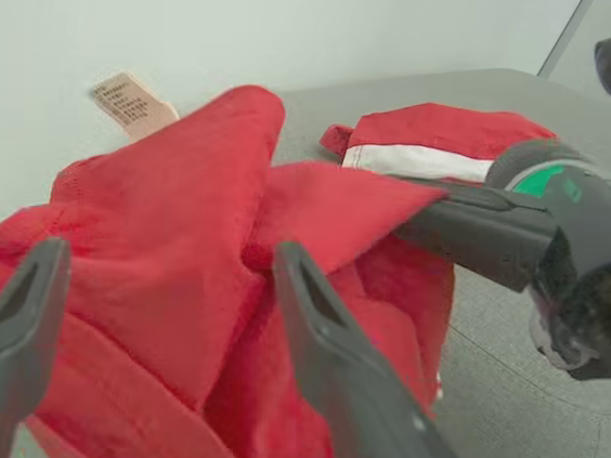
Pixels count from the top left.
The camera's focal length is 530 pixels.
pixel (204, 54) z-depth: 27.4 inches.
pixel (132, 44) range from camera: 23.5 inches.
depth reading for pixel (284, 42): 31.6 inches.
